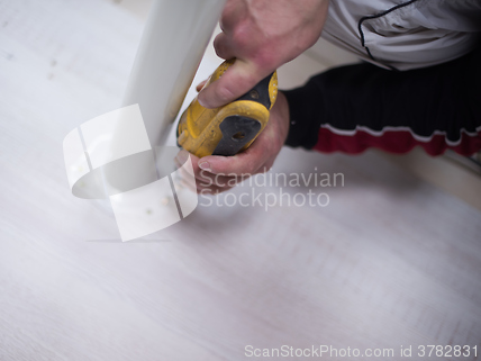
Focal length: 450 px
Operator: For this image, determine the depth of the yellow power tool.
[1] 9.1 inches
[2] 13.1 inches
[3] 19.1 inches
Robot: [3]
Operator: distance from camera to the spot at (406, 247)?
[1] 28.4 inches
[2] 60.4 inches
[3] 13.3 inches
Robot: [1]
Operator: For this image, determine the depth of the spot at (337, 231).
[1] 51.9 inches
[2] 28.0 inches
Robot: [2]
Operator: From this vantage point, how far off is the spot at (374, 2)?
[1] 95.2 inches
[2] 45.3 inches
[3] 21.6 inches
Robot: [3]
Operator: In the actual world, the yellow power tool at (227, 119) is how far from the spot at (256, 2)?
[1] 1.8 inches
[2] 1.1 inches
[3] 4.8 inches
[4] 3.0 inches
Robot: [3]
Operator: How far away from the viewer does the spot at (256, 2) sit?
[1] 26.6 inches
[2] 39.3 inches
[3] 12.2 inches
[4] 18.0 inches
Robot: [4]
